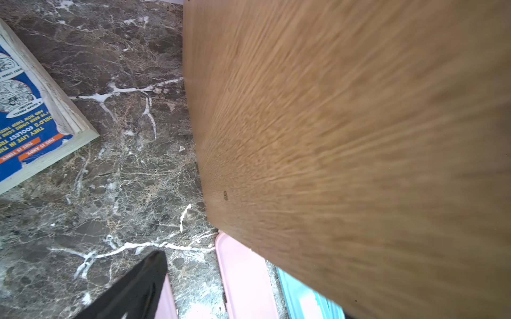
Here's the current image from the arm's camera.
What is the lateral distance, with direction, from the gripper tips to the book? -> 264 millimetres left.
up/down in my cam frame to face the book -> Up in the wrist-cam view.
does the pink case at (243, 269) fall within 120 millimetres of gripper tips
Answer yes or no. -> No
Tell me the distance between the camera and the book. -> 230 millimetres from the camera.
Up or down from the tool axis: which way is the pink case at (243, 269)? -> Move the gripper down.
